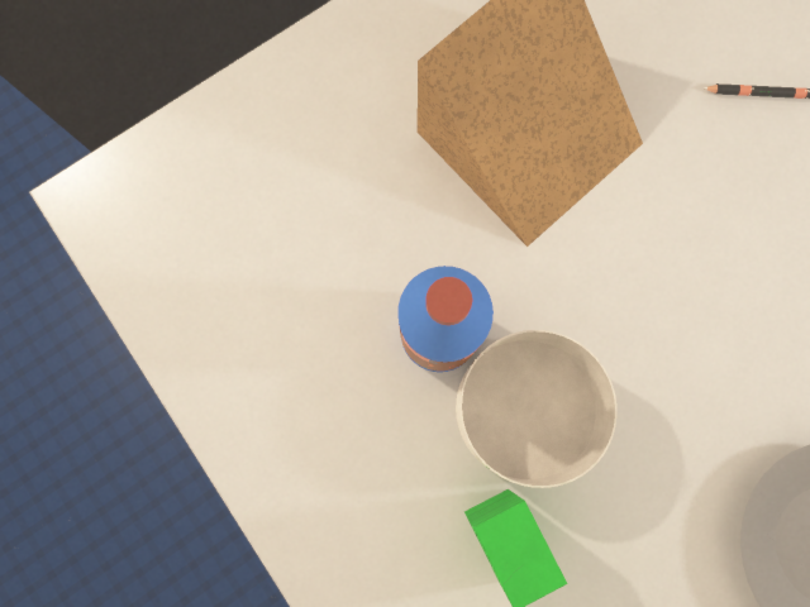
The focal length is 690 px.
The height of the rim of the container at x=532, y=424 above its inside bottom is 57 mm.
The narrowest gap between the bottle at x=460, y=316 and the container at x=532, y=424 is 4 mm.
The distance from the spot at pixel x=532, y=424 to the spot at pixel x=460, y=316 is 190 mm.
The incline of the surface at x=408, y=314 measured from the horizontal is 58 deg.
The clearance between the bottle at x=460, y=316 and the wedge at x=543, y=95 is 78 mm.
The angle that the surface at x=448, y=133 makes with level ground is 90 deg.
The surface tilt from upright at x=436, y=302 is 89 deg.
